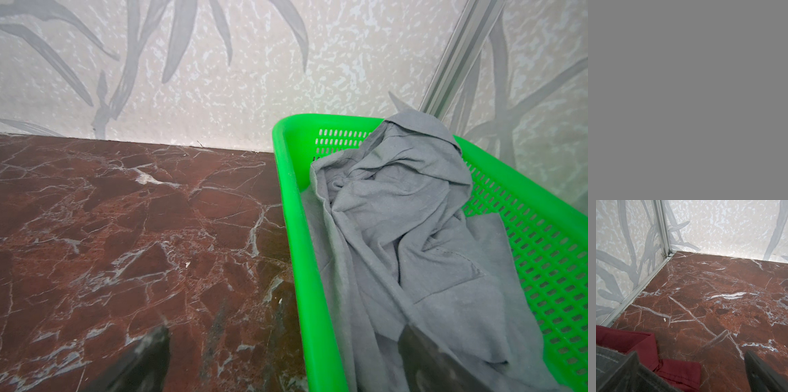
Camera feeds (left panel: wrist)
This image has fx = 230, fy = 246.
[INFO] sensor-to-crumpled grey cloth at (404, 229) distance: 248 millimeters.
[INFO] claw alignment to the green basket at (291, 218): Right: 9 millimeters, up: 7 millimeters.
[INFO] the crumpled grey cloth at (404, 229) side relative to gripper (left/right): Right.
